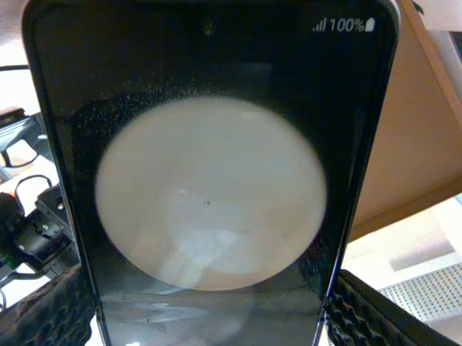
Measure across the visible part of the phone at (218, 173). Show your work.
Real size ~ 7.3 cm
Edges: (59, 173), (364, 173)
Apparent size = 364 - 59 = 305 px
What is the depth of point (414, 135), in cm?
82.3
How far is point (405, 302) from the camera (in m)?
2.131
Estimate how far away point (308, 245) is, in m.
0.083
